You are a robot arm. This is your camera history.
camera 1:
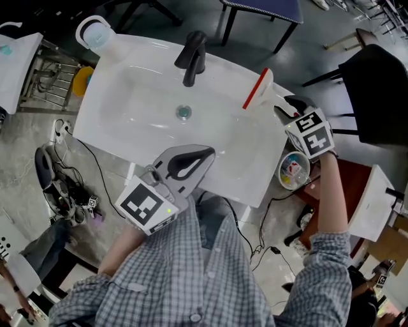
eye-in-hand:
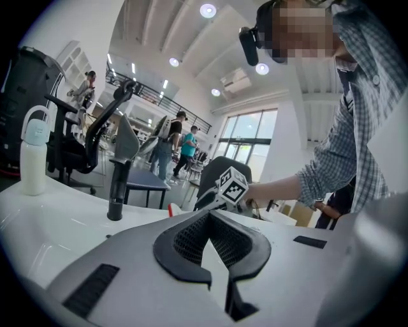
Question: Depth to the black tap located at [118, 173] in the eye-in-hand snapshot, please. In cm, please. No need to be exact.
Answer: 18

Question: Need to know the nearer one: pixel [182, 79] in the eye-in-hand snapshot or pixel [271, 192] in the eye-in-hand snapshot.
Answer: pixel [271, 192] in the eye-in-hand snapshot

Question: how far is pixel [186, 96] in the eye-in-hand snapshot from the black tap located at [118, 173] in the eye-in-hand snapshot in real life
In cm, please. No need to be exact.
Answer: 616

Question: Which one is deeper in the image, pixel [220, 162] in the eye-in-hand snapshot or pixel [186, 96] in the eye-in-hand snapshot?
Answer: pixel [186, 96] in the eye-in-hand snapshot

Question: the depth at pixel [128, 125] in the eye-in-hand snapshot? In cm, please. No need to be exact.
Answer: 44

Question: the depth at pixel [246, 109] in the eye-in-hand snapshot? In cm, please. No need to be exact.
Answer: 453

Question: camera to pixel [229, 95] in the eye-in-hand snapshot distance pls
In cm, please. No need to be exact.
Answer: 499

